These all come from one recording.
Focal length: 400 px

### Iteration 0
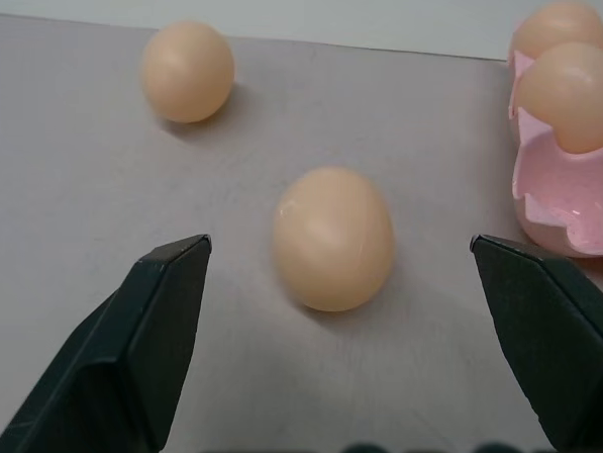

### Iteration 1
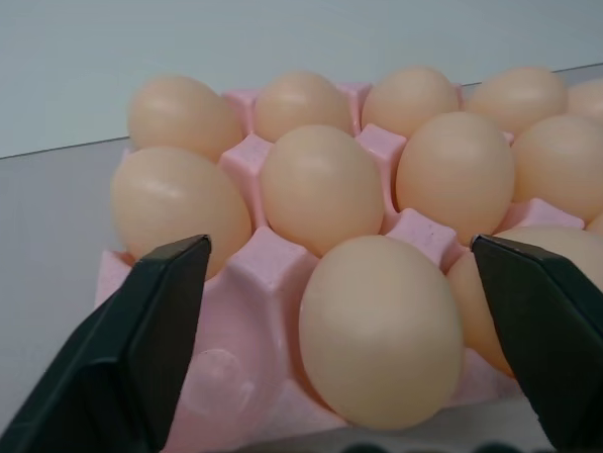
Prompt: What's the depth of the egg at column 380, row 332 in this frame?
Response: 84mm

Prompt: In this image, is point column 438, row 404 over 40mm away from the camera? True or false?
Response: true

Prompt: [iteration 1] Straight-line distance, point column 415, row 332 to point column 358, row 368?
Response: 14mm

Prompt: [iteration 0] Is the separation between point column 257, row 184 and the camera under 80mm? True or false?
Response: false

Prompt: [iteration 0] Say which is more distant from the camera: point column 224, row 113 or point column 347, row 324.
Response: point column 224, row 113

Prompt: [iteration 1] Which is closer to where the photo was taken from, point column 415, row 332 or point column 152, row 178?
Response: point column 415, row 332

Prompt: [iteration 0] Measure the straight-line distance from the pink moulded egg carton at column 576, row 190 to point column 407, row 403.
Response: 107mm

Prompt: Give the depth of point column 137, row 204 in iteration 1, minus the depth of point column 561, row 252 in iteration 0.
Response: -30mm

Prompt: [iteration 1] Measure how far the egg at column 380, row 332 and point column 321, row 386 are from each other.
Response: 19mm

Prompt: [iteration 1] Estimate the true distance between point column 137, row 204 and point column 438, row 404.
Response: 93mm

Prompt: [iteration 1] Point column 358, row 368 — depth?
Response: 83mm

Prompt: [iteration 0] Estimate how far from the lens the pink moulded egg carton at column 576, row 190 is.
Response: 151mm

